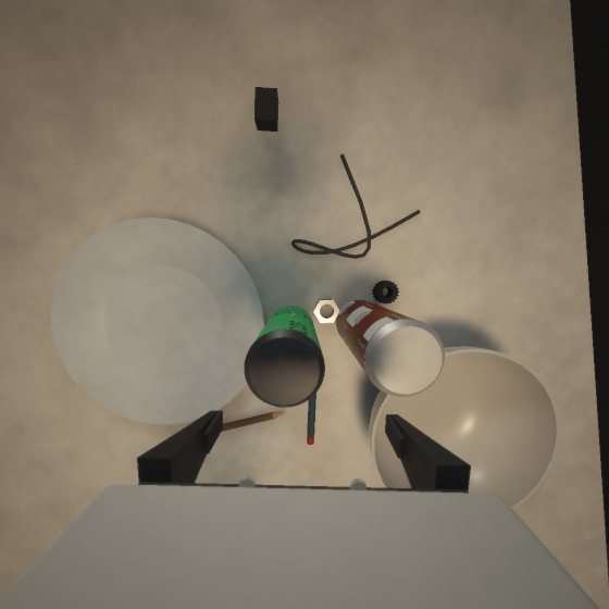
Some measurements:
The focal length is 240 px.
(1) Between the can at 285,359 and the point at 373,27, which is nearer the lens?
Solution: The can at 285,359 is nearer the lens.
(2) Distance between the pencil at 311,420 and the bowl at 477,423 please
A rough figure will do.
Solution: My estimate is 20cm.
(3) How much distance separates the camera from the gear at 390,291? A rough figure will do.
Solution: Maybe 28cm.
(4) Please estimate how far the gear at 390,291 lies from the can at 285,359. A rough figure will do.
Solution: It comes to 17cm.
